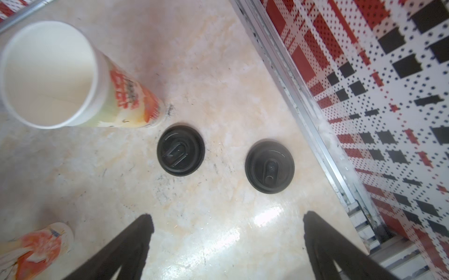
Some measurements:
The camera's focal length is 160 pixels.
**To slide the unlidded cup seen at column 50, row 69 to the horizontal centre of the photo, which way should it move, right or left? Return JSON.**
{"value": "right"}

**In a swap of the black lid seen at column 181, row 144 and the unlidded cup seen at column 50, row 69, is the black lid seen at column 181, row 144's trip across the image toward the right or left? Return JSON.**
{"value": "left"}

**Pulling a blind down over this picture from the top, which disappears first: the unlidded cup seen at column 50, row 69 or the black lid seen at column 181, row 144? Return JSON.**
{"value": "the unlidded cup"}

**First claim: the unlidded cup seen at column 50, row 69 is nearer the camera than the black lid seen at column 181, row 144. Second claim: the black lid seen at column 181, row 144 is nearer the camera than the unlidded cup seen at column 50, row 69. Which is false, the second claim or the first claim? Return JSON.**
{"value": "the second claim"}

